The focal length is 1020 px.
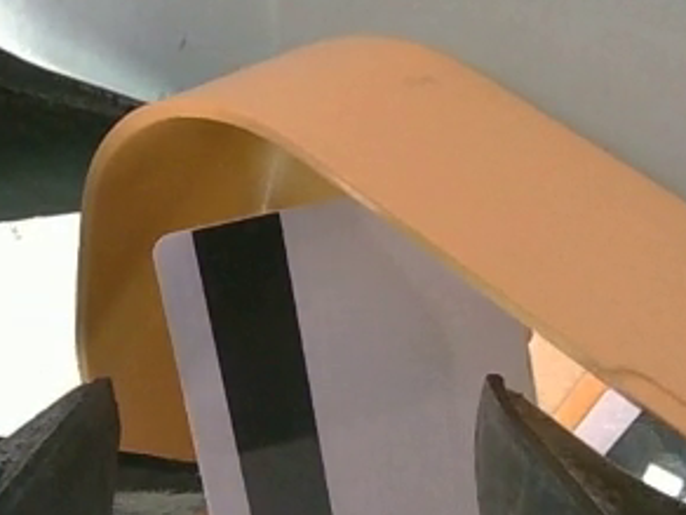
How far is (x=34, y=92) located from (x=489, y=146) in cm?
8.0

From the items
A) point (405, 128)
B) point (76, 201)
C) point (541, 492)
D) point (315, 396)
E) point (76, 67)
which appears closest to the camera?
point (541, 492)

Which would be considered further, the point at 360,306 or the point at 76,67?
the point at 76,67

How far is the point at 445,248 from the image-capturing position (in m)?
0.112

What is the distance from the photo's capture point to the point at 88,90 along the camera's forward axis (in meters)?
0.173

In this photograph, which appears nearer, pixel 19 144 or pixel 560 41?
pixel 560 41

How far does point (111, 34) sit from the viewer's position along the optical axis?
0.681 feet

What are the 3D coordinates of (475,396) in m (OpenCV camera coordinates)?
(0.021, 0.022, 0.160)

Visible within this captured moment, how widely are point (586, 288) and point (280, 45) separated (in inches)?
3.41

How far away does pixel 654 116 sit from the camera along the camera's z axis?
5.48 inches

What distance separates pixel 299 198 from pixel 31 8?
3.57 inches

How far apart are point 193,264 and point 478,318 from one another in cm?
4.4

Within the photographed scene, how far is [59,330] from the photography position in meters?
0.277

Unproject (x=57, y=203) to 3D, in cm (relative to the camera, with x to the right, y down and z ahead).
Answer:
(-5.7, -1.1, 19.9)

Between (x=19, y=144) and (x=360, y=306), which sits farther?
(x=19, y=144)

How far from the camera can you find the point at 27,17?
8.85 inches

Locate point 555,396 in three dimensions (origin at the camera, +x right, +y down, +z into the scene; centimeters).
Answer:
(3.4, 2.3, 16.5)

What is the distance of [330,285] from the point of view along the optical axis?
0.152m

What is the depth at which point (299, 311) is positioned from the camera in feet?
0.499

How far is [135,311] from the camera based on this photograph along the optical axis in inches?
6.89

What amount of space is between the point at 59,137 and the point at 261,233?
0.051 metres

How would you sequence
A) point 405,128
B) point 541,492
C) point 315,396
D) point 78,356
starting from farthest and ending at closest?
point 78,356, point 315,396, point 405,128, point 541,492

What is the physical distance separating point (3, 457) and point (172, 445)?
3.26 inches
